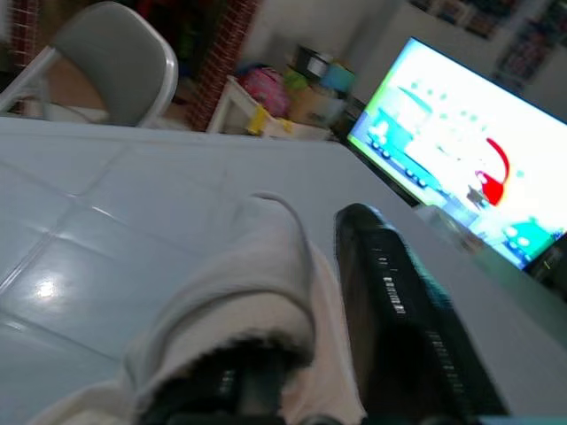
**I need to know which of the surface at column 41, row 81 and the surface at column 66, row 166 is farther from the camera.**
surface at column 41, row 81

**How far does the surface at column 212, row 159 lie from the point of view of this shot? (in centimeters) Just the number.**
44.4

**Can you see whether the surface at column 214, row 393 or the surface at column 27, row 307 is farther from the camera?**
surface at column 27, row 307

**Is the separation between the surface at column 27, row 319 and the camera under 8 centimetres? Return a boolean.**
false

